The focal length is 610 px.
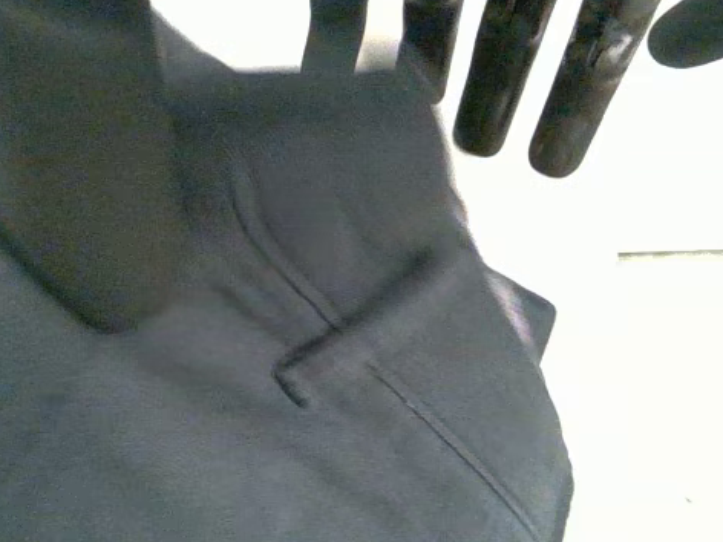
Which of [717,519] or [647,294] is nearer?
[717,519]

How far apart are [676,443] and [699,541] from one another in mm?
109

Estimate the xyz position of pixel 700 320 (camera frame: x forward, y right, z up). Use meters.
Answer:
(0.800, 0.437, -0.064)

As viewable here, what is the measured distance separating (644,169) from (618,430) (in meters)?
0.327

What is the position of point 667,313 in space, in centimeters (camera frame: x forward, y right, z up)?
(82.9, 40.8, -5.6)

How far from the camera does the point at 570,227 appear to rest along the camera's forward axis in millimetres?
634

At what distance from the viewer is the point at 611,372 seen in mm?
803

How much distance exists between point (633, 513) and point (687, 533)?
0.052 metres

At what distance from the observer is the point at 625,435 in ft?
2.442

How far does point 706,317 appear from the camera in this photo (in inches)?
31.52

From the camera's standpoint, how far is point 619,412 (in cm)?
76.6

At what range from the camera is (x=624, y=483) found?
0.710 metres

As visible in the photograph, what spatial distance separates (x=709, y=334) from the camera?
2.574 feet

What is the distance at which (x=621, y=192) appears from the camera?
816mm

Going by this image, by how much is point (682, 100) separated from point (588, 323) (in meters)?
0.271

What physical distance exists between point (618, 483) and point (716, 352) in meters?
0.209

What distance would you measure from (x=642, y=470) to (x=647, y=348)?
16.8cm

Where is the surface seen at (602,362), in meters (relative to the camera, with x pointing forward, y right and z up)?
(0.785, 0.306, -0.116)

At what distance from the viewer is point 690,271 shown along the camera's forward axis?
85.5 centimetres
